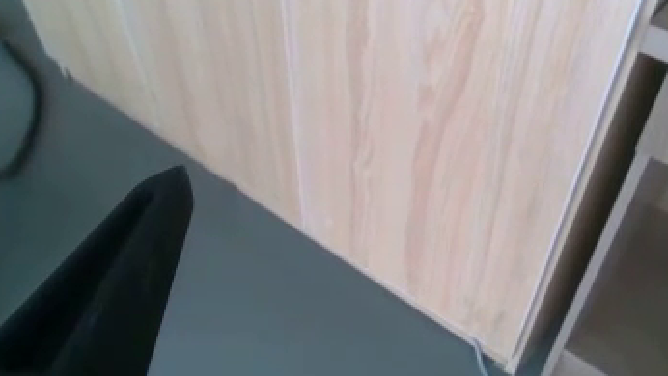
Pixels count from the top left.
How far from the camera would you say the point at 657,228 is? It's 109.6 cm away.
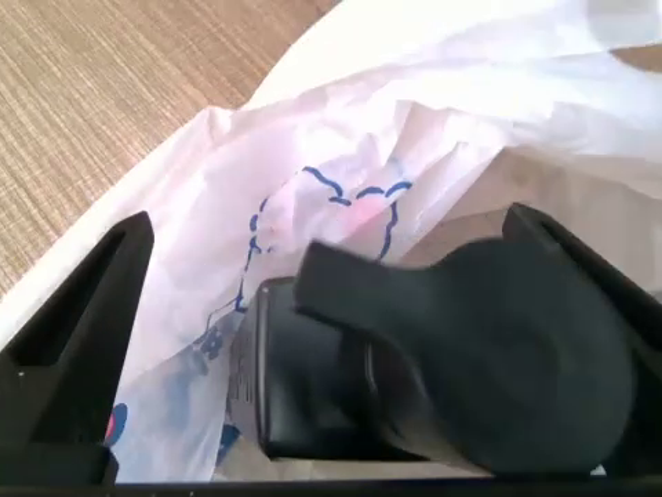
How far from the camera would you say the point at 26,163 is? It's 15.6 cm away.
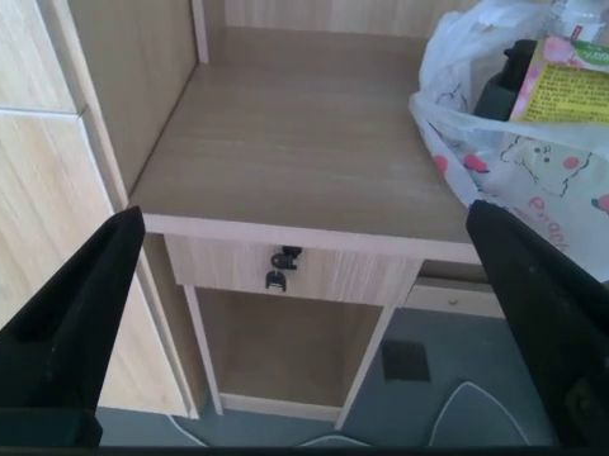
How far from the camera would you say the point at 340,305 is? It's 102.1 cm away.
